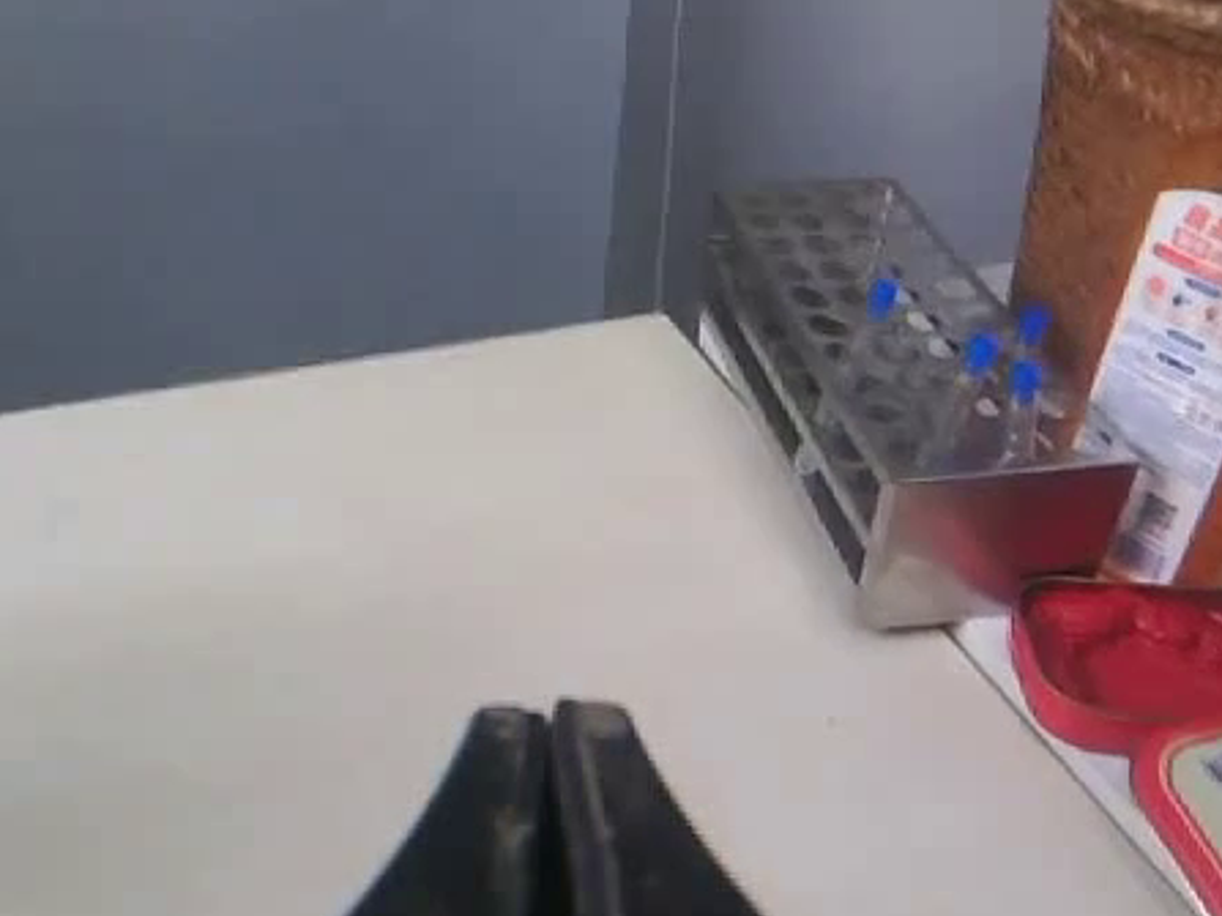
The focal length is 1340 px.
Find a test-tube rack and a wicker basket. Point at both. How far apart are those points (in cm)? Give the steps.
Test-tube rack: pixel (939, 523), depth ≈ 57.2 cm
Wicker basket: pixel (1141, 47), depth ≈ 60.6 cm
Difference across the image ≈ 23.2 cm
Depth difference = 60.6 - 57.2 = 3.4 cm
Distance = sqrt(difference across the image^2 + depth difference^2) = sqrt(23.2^2 + 3.4^2) = 23.4 cm
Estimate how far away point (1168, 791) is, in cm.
50.0
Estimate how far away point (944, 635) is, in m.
0.617
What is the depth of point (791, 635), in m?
0.612
